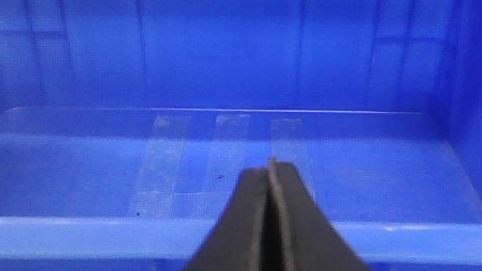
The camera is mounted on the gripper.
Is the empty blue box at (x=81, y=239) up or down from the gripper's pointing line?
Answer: Move the gripper down.
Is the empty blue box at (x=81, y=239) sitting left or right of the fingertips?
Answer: Left, judging by the image.
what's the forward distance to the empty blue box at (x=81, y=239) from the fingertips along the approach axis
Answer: The empty blue box at (x=81, y=239): 2.2 cm.
